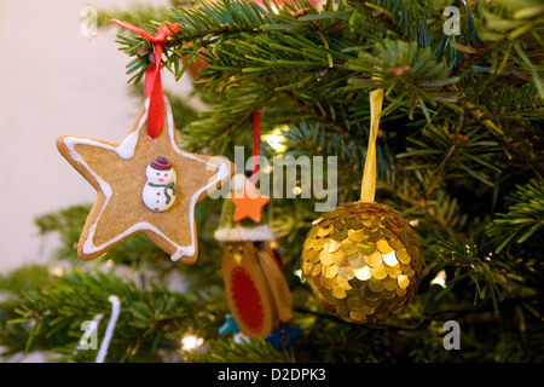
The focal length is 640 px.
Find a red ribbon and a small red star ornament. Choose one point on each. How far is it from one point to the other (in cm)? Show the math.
Red ribbon: pixel (154, 73), depth ~ 35.3 cm
Small red star ornament: pixel (248, 203), depth ~ 42.0 cm
Gap in the image plane ~ 8.8 cm
Depth gap = 42.0 - 35.3 = 6.7 cm
Total distance = sqrt(gap in the image plane**2 + depth gap**2) = sqrt(8.8**2 + 6.7**2) = 11.1 cm
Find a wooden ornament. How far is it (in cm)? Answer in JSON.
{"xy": [255, 288], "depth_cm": 42.3}
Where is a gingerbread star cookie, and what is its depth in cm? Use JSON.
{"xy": [143, 188], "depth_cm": 35.7}
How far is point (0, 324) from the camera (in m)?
0.54
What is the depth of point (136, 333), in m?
0.49
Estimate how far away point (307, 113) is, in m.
0.42
